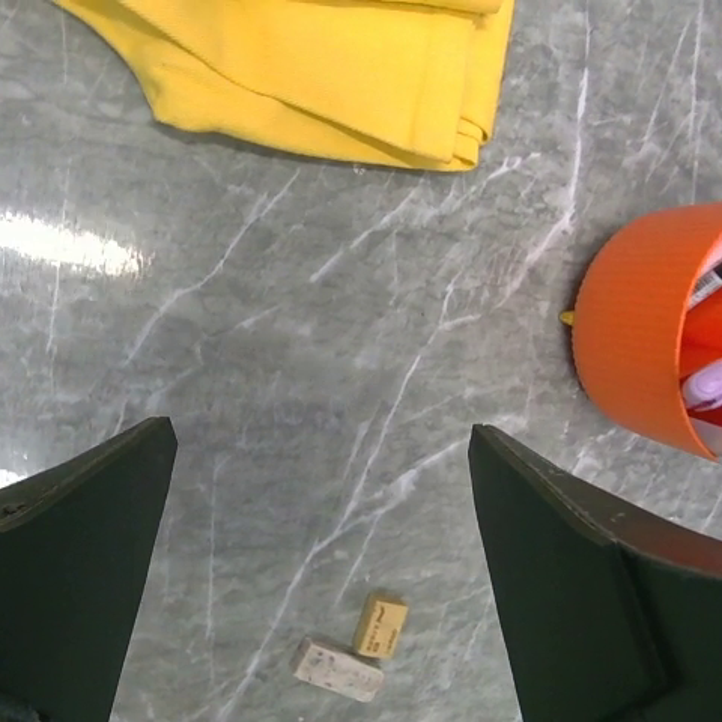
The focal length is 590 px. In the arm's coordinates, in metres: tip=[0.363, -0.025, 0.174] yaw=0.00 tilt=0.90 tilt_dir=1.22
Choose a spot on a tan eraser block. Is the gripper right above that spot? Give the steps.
Tan eraser block: at (324, 665)
Spot straight below the gripper: (208, 381)
Gap right in the image ≈ 0.061 m
Gap up in the image ≈ -0.161 m
Image right, in the arm's axes = (cos(yaw), sin(yaw)) = (cos(0.00), sin(0.00)) = (1.000, 0.000)
Image up, in the arm's axes = (-sin(yaw), cos(yaw)) = (0.000, 1.000)
Move = gap right × image right + gap up × image up = 0.061 × (1.000, 0.000) + (-0.161) × (0.000, 1.000) = (0.061, -0.161) m
New position = tip + move = (0.363, -0.025) + (0.061, -0.161) = (0.424, -0.186) m
Length of the move = √(0.061² + (-0.161)²) = 0.172 m
Lined up (within 0.02 m)? 0.172 ≥ 0.02, so no
